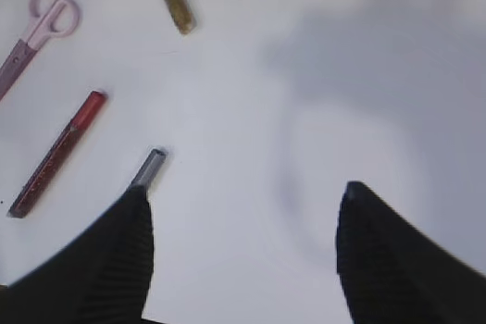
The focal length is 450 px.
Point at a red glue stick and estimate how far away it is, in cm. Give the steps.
Position in the image: (58, 154)
Endpoints: (14, 217), (101, 92)
Size in the image = √((101 − 14)² + (217 − 92)²) = 152 px
True size ≈ 12.9 cm
Depth = focal length × true size ÷ size in the image = 450 × 12.9 ÷ 152 = 38.2 cm
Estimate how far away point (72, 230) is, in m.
0.379
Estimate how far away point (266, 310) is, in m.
0.328
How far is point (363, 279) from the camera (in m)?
0.099
